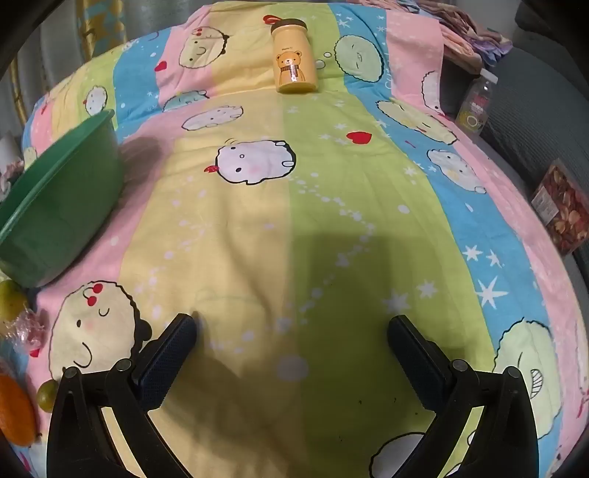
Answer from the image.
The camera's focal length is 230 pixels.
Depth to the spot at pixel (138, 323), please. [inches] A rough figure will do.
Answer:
About 4 in.
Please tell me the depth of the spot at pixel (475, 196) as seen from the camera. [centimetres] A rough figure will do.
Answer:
The camera is 18 cm from the spot at pixel (475, 196).
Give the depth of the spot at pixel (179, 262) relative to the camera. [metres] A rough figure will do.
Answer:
Estimated at 0.13 m.
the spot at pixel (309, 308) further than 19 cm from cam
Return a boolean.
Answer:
false
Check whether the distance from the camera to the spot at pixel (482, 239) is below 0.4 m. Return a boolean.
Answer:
true
